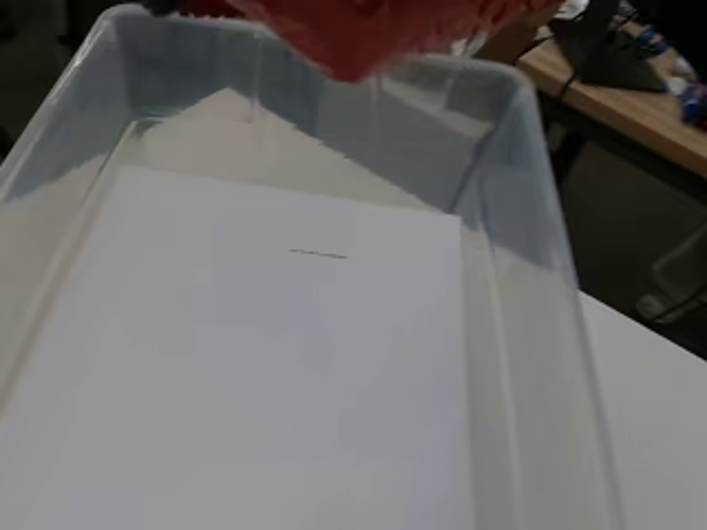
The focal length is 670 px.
* **lens-to-spot at pixel (x=650, y=502) distance (mm):** 509
* **range to the spot at pixel (x=489, y=111) (mm):** 460
* **depth at the spot at pixel (x=641, y=511) (mm):** 503
* **the spot at pixel (x=661, y=451) depth (mm):** 541
